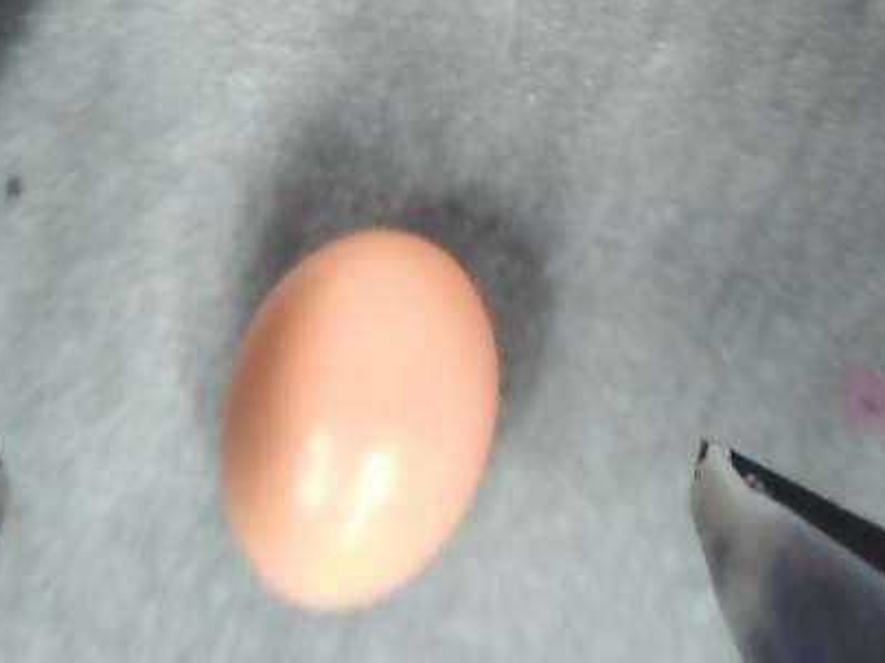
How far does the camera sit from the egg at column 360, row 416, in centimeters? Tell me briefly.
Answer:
The camera is separated from the egg at column 360, row 416 by 14.8 cm.
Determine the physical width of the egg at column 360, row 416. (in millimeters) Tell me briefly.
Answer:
For the egg at column 360, row 416, the width is 44 mm.
